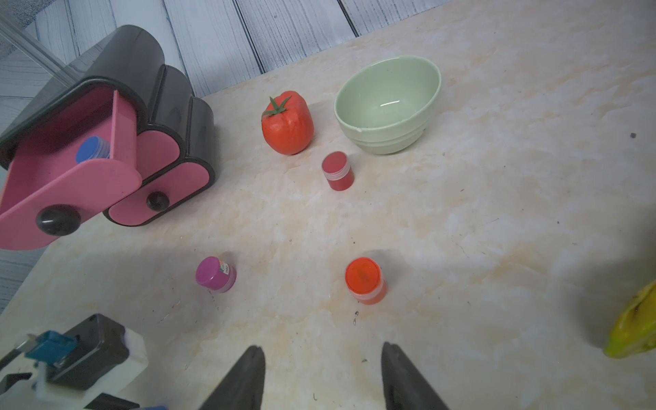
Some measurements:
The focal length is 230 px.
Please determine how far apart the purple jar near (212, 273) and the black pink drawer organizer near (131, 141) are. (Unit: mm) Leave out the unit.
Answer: 162
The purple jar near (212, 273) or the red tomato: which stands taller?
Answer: red tomato
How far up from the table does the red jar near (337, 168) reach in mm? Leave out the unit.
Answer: 33
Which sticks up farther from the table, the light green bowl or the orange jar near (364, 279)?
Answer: light green bowl
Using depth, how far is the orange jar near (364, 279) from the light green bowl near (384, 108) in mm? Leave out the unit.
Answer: 213
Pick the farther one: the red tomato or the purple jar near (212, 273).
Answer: red tomato
